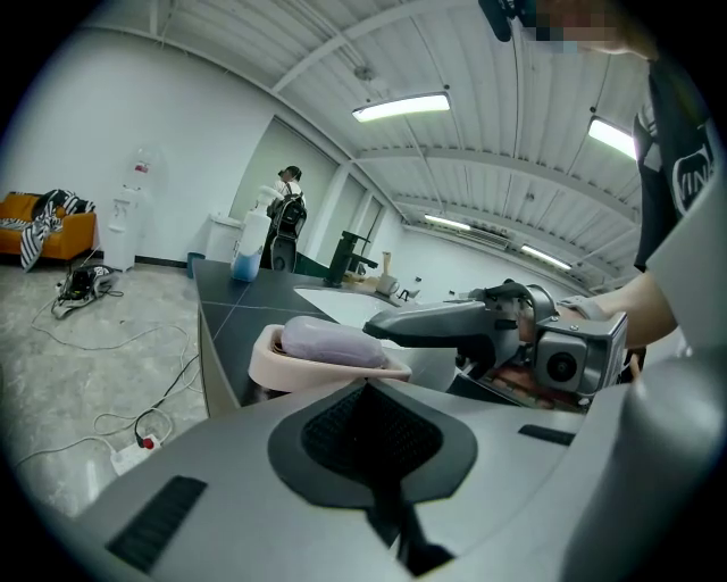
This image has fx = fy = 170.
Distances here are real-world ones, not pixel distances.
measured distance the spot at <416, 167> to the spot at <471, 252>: 283 cm
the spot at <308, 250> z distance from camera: 338 cm
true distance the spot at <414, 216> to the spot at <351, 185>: 207 cm
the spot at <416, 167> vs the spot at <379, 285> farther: The spot at <416, 167>
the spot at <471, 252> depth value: 425 cm
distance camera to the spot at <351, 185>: 353 cm
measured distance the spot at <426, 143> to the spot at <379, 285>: 273 cm
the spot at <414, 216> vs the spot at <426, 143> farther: The spot at <414, 216>
